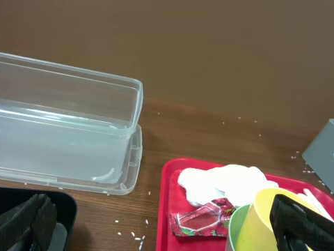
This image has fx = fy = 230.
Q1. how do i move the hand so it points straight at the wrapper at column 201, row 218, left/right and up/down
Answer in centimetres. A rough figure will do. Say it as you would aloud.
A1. five centimetres to the right and sixteen centimetres down

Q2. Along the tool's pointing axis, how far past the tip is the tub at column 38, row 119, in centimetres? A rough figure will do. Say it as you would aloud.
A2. fifteen centimetres

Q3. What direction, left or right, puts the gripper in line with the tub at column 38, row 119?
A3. left

